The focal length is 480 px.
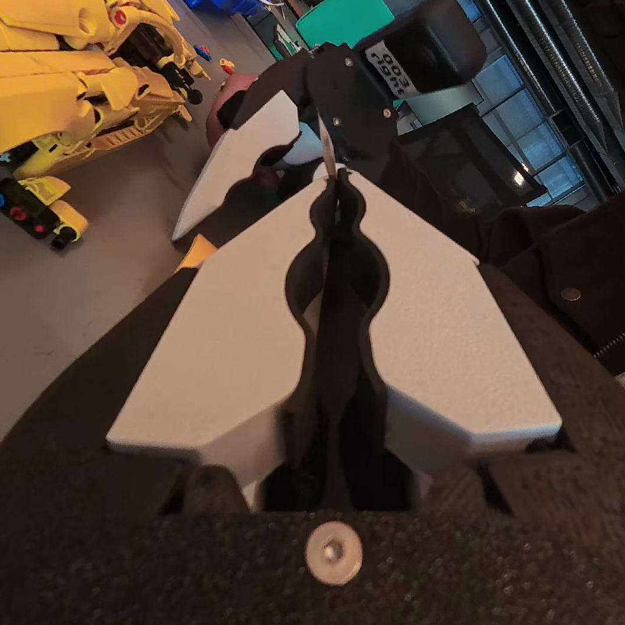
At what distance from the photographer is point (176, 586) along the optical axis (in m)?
0.055

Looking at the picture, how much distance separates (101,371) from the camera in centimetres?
7.9

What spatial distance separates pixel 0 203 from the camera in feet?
0.528

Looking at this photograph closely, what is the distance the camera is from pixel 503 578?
5.3cm

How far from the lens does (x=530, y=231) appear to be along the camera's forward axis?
1.522 ft
